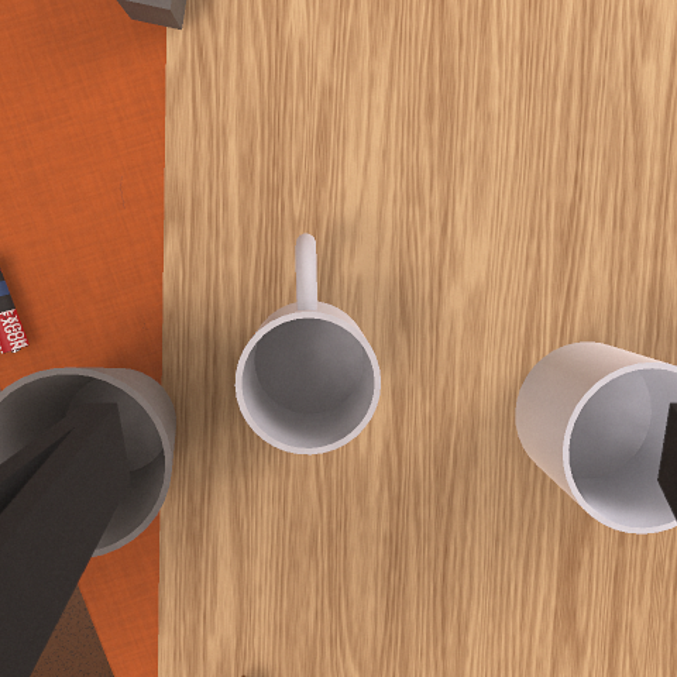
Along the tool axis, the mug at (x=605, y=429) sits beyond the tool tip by 313 mm.
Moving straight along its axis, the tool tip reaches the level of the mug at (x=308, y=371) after 304 mm.
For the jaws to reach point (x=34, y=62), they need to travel 195 mm to the left, 17 mm up and 344 mm forward.
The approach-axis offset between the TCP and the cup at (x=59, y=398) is 269 mm.
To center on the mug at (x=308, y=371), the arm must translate left.
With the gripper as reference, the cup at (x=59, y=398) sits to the left.
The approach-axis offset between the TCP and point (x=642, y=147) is 370 mm.
